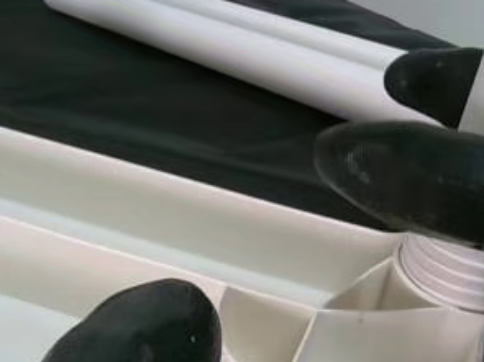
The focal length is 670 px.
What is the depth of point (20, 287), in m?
0.22
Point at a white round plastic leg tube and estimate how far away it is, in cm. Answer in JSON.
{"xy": [342, 87], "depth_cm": 34.9}
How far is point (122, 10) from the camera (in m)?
0.39
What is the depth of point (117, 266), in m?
0.21
